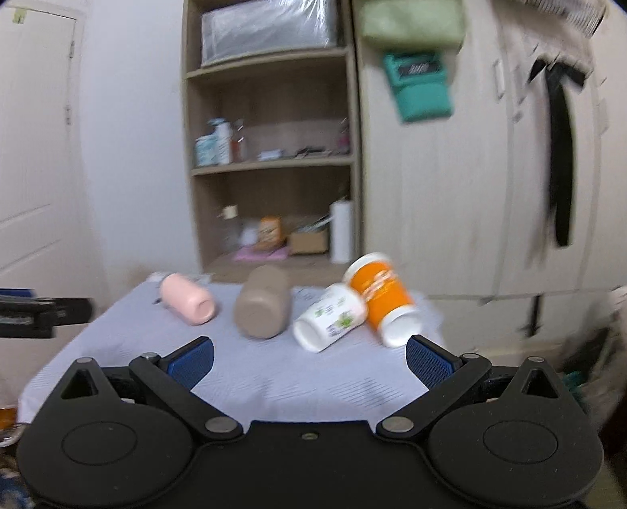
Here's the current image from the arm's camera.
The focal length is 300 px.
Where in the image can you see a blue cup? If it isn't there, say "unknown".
unknown
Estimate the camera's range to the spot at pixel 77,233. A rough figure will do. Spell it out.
one hundred sixteen centimetres
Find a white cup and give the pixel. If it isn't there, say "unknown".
333,323
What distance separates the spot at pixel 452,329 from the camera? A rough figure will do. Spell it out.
seventy-nine centimetres
